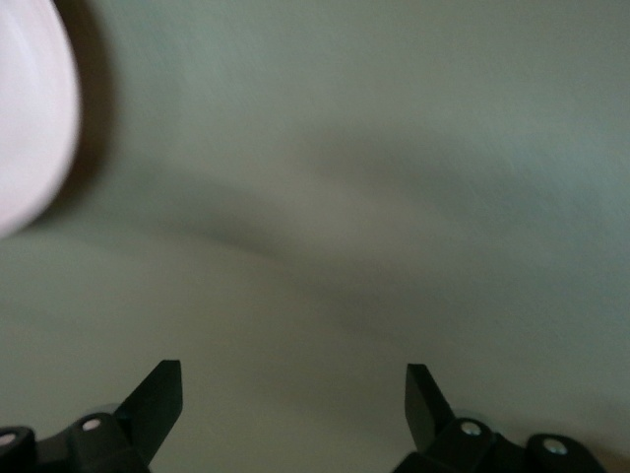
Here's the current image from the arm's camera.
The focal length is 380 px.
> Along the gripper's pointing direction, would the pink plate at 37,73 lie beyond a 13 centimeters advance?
No
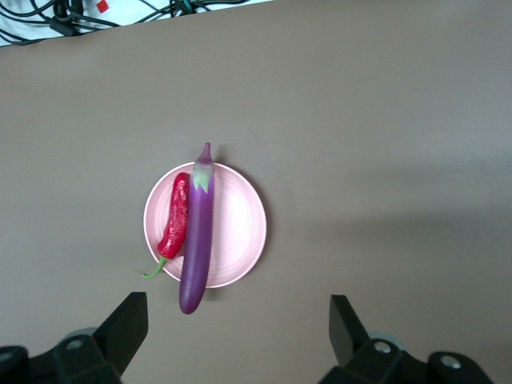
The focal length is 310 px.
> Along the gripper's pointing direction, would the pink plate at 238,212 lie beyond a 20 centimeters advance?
Yes
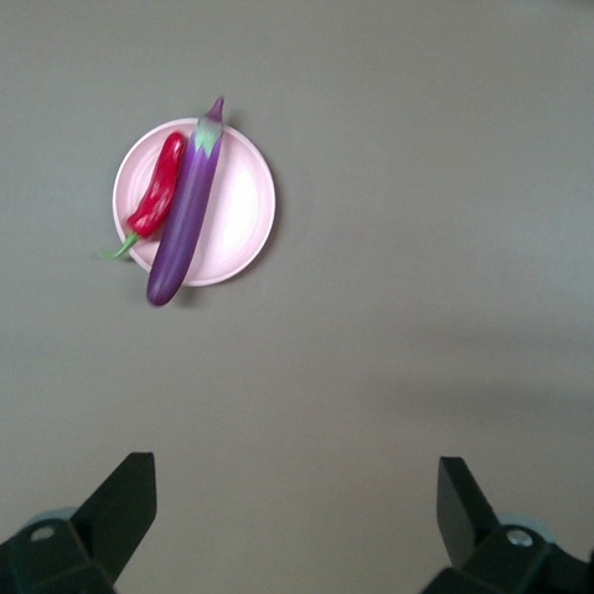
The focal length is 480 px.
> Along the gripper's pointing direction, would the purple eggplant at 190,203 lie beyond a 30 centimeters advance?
Yes
